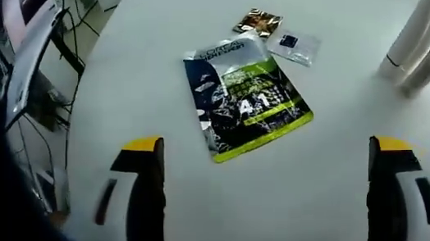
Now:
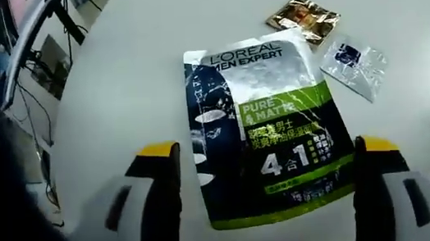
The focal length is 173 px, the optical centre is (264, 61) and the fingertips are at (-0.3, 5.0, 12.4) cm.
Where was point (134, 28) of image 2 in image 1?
[136, 43]
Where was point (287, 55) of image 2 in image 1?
[248, 46]
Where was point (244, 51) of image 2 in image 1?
[221, 47]
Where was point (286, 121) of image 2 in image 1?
[250, 81]
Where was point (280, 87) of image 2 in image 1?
[245, 63]
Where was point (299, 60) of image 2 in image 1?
[256, 48]
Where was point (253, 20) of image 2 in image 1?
[224, 27]
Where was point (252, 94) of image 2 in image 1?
[229, 69]
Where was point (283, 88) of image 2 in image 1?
[247, 64]
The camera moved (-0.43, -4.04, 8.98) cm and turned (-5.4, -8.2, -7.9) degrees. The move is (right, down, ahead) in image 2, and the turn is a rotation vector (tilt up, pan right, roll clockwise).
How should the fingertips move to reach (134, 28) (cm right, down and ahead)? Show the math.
In image 1: (136, 43)
Lens distortion: noticeable, but triangulation still works here
With the camera's turn undone = (136, 43) rotated by (5.4, 8.2, 7.9) degrees = (173, 14)
Shift in x = 173 - 134 = 39 px
Pixels from centre = 173 - 264 = -91 px
Depth = (focal length * move right - pixels from centre * move ahead) / shift = (173 * (-0.43) - (-91) * 8.98) / 39 = (-74.39 - (-817.18)) / 39 = 742.79 / 39 = 19.0 cm
Right of the camera ≈ -18.3 cm
Down from the camera ≈ -4.7 cm
Offset = (right, down, depth) - fingertips = (-18.3, -4.7, 19.0) - (-0.3, 5.0, 12.4) = (-18.0, -9.7, 6.6) cm
Would the fingertips close on that exact spot? no
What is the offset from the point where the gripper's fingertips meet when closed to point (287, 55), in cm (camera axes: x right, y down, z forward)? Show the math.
In image 1: (248, 46)
Lens distortion: small
With the camera's turn undone = (248, 46) rotated by (5.4, 8.2, 7.9) degrees = (276, 29)
Shift in y = 29 - 55 = -26 px
Pixels from centre = 29 - 61 = -32 px
Depth = (focal length * move down - pixels from centre * move ahead) / shift = (173 * (-4.04) - (-32) * 8.98) / (-26) = (-698.92 - (-287.36)) / (-26) = -411.56 / (-26) = 15.8 cm
Right of the camera = (x - centre x) * depth / focal length = (287 - 264) * 15.8 / 173 = 2.1 cm
Down from the camera = (y - centre y) * depth / focal length = (55 - 61) * 15.8 / 173 = -0.5 cm
Offset = (right, down, depth) - fingertips = (2.1, -0.5, 15.8) - (-0.3, 5.0, 12.4) = (2.4, -5.5, 3.4) cm
Would the fingertips close on that exact spot? no
